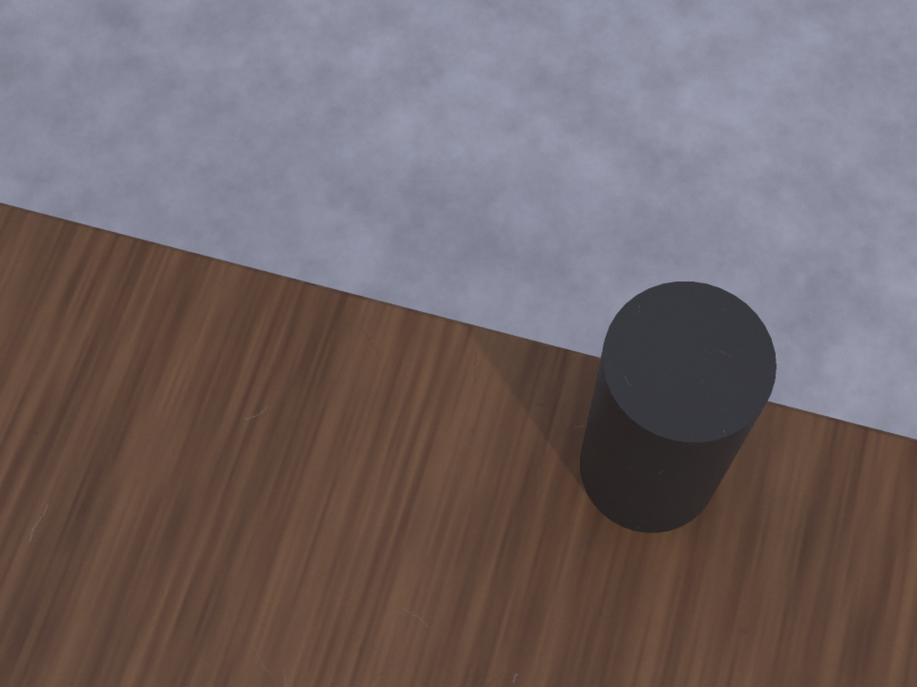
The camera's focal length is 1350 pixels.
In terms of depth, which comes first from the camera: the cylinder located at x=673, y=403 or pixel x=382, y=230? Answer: cylinder located at x=673, y=403
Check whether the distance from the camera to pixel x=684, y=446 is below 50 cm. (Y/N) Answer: Y
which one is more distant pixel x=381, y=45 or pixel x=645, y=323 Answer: pixel x=381, y=45
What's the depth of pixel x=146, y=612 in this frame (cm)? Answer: 39.2
